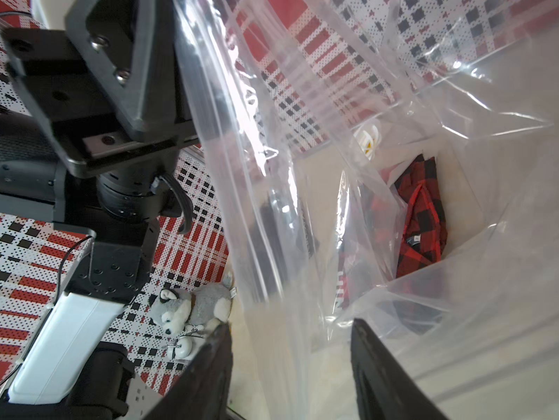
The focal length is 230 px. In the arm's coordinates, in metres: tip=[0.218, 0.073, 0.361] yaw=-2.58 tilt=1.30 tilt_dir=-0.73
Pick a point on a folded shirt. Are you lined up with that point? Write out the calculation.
Folded shirt: pixel (420, 224)
Going straight down, the gripper lands at: (491, 401)
Error right in the image ~ 0.007 m, ignoring height (the point only appears left of the landing spot because of the viewpoint)
Error up in the image ~ 0.236 m
Image right, in the arm's axes = (cos(yaw), sin(yaw)) = (cos(-2.58), sin(-2.58)) = (-0.846, -0.533)
Image up, in the arm's axes = (-sin(yaw), cos(yaw)) = (0.533, -0.846)
Move = error right * image right + error up * image up = 0.007 * (-0.846, -0.533) + 0.236 * (0.533, -0.846) = (0.120, -0.203) m
Target = tip + move = (0.218, 0.073) + (0.120, -0.203) = (0.338, -0.130) m
Length of the move = sqrt(0.120**2 + (-0.203)**2) = 0.236 m
Lined up (within 0.02 m)? 0.236 >= 0.02, so no
